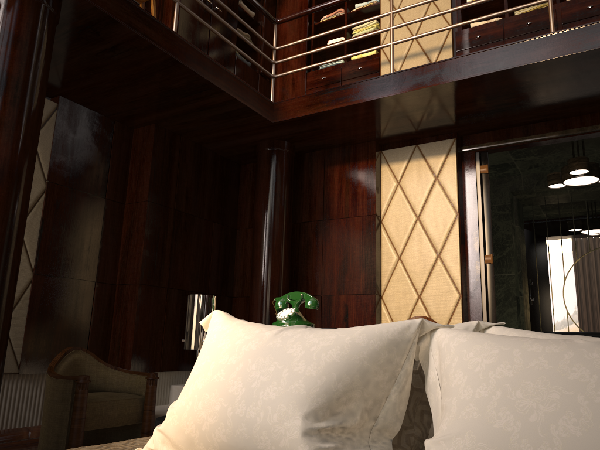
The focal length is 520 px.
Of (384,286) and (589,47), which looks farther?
(384,286)

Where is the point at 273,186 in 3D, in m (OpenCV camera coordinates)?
(-0.21, -0.30, 4.11)

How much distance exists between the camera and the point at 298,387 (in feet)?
2.72

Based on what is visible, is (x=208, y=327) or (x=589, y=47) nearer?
(x=208, y=327)

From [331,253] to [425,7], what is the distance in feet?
7.06

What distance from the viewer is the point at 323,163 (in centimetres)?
434

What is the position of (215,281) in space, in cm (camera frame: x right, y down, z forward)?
(-71, 48, 437)

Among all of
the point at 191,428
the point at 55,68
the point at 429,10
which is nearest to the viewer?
the point at 191,428

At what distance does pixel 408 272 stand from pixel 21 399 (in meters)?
2.68

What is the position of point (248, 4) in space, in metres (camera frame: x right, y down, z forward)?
(-0.52, -2.19, 5.17)

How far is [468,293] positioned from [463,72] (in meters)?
1.54

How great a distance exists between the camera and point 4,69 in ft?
7.50

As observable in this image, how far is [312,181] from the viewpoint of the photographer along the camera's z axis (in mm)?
4359

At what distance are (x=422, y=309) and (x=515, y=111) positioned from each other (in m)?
1.52

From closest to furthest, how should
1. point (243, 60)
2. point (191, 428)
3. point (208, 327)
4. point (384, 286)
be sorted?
point (191, 428) → point (208, 327) → point (384, 286) → point (243, 60)

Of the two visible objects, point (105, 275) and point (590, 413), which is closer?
point (590, 413)

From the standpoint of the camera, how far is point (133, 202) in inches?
153

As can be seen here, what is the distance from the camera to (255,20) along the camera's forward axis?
4.99 metres

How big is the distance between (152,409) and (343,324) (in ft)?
5.17

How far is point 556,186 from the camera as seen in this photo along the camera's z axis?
14.3ft

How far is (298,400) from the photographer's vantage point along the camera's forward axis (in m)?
0.82

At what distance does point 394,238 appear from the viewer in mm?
3968

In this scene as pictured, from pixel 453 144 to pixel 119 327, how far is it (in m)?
2.78
